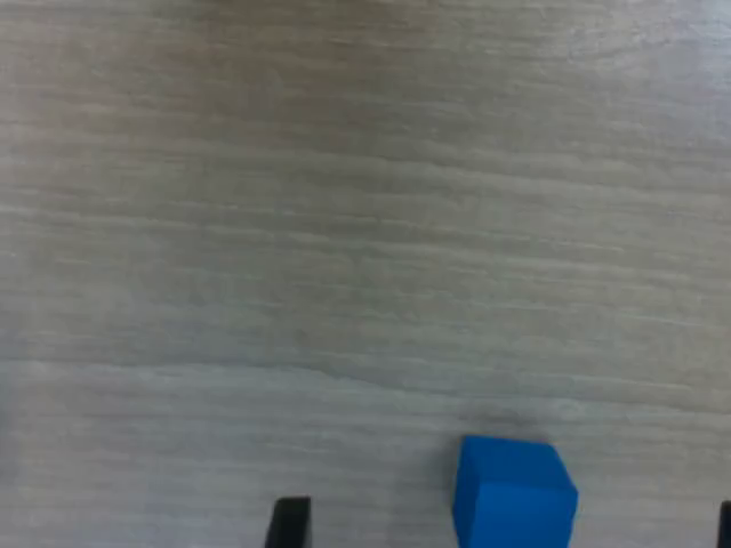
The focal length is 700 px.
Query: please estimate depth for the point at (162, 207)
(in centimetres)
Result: The camera is 18.0 cm from the point at (162, 207).
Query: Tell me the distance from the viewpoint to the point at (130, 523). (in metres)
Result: Looks like 0.203 m.
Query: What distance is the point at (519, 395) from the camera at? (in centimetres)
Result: Its depth is about 19.5 cm.
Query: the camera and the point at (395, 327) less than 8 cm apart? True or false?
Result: False
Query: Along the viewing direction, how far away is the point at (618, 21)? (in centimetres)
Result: The camera is 17.1 cm from the point at (618, 21).
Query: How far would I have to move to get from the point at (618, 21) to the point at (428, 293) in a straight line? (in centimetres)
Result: roughly 8.2 cm
